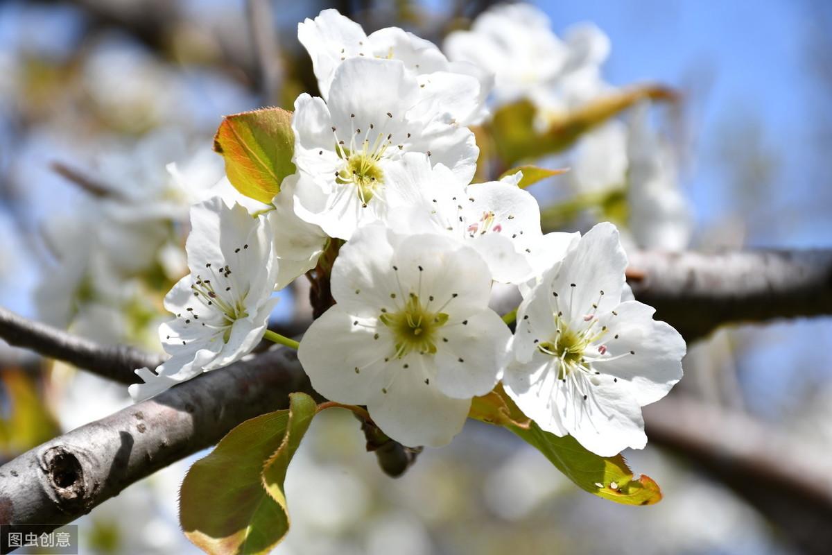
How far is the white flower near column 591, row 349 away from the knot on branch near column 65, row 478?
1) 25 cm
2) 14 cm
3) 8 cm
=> 3
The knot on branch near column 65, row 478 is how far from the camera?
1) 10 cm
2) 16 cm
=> 2
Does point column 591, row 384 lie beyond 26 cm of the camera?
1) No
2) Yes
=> 1
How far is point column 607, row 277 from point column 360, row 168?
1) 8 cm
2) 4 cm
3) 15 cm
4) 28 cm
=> 2
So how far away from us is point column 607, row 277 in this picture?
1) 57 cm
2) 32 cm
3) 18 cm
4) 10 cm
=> 3
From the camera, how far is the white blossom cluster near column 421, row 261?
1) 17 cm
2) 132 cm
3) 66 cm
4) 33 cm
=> 1
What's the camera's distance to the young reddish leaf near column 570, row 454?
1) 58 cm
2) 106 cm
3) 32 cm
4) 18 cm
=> 4
